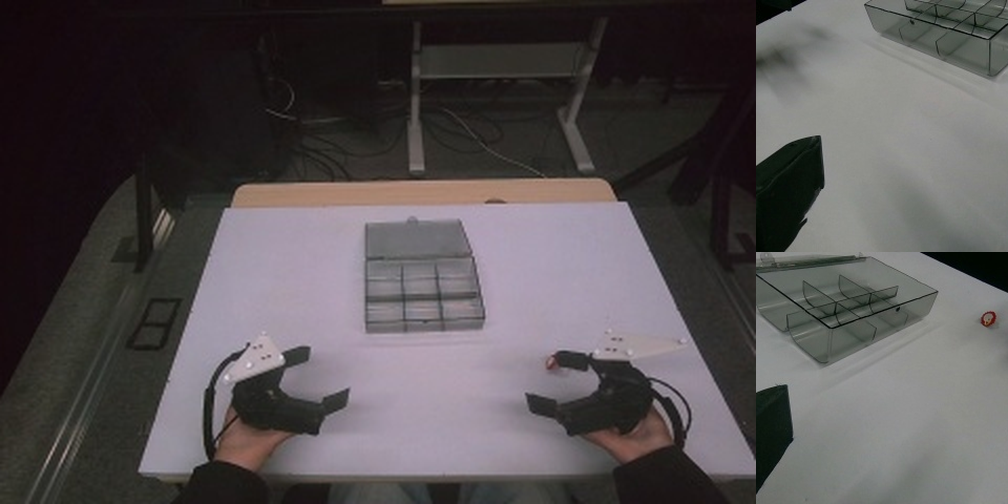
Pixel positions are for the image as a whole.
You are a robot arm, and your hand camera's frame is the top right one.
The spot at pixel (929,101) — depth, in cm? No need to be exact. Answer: 21
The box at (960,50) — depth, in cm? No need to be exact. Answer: 20
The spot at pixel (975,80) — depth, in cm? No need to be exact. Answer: 21
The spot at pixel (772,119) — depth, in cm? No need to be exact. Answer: 28
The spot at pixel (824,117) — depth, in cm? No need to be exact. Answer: 25
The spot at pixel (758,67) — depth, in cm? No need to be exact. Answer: 38
